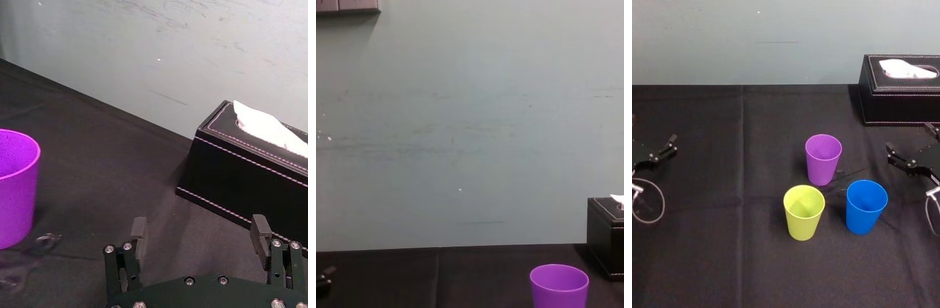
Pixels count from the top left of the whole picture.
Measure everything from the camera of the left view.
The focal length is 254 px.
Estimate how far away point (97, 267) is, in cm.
21.3
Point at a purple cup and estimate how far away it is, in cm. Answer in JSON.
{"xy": [1, 186], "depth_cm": 16.1}
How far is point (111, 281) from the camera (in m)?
0.140
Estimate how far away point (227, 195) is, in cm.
28.9
